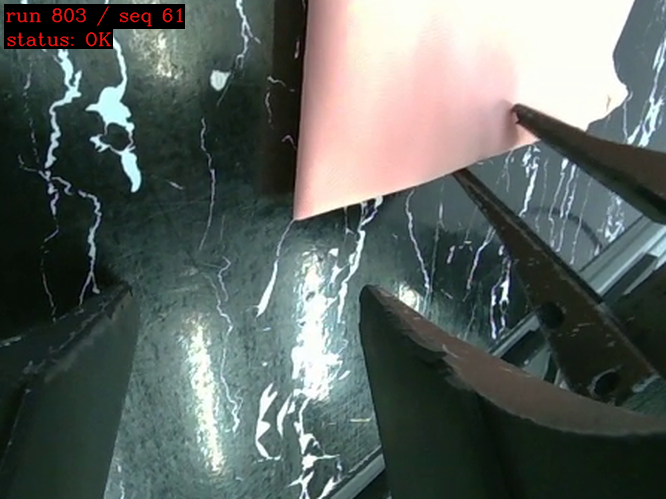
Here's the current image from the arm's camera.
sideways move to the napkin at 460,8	0.069 meters right
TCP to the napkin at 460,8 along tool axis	0.094 meters
